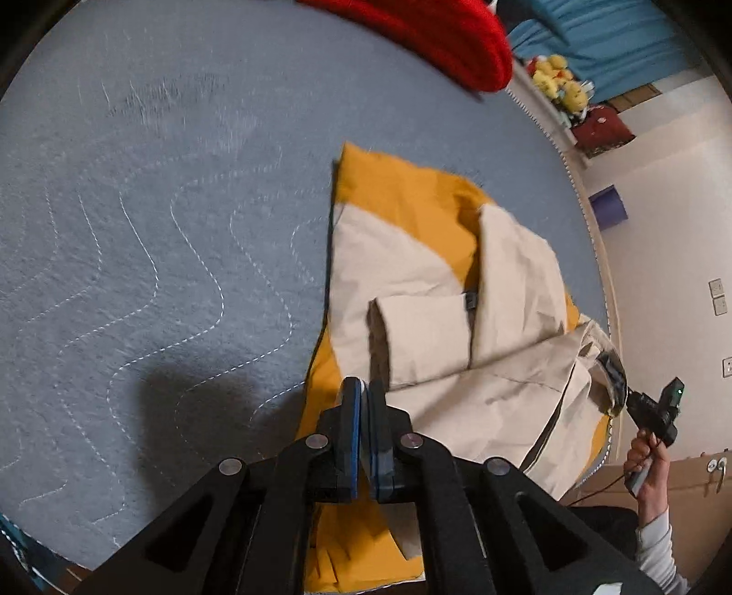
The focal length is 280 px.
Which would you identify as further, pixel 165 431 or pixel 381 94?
pixel 381 94

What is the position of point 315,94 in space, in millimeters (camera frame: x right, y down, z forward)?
(-60, -264, 269)

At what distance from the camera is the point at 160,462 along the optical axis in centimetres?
12.8

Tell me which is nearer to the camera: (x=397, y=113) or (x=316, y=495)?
(x=316, y=495)

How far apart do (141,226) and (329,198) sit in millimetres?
167

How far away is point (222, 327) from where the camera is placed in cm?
17.9

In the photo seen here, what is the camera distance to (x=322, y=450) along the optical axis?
7.4 cm

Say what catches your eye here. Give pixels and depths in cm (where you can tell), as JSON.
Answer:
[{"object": "grey quilted mat", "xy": [160, 228], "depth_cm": 16.3}, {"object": "beige-and-mustard jacket", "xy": [435, 284]}]

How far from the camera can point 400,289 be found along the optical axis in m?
0.236

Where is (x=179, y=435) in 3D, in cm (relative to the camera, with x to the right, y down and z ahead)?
(-12.1, 8.2, 14.1)

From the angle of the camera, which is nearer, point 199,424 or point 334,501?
point 334,501

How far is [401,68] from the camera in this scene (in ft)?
1.340

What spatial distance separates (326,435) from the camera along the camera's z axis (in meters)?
0.082

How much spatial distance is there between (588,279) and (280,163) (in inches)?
39.91

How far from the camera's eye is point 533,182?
2.017 feet

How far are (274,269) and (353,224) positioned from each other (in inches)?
2.94

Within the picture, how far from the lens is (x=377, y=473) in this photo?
0.226ft

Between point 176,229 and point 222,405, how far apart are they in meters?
0.133
